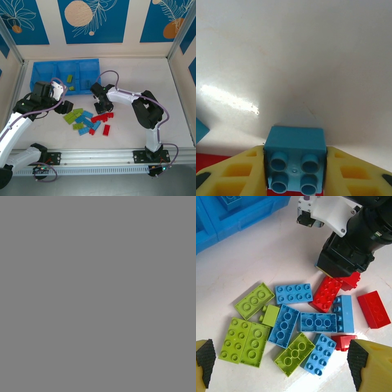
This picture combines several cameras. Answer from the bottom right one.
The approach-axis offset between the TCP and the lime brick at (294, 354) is 13.8 centimeters.
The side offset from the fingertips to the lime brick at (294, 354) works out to 2.5 centimeters to the right.
